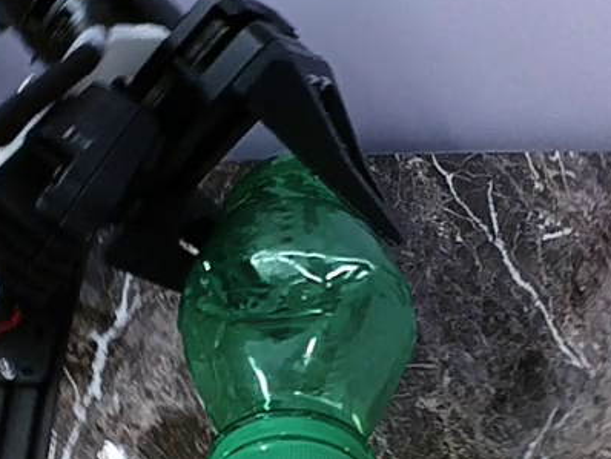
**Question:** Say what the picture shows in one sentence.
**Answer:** A black robotic gripper is around a translucent green plastic bottle over a dark marbled surface, with a plain pale wall behind.

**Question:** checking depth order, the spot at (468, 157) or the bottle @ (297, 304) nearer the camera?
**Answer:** the bottle @ (297, 304)

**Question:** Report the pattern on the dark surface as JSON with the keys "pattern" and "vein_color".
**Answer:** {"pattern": "marbled with veins", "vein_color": "white"}

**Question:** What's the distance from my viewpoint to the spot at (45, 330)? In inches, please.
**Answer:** around 15.3 inches

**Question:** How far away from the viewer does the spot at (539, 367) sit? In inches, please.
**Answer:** around 15.1 inches

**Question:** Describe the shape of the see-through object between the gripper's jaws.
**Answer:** It is rounded and bulging, narrowing towards the end nearest the camera.

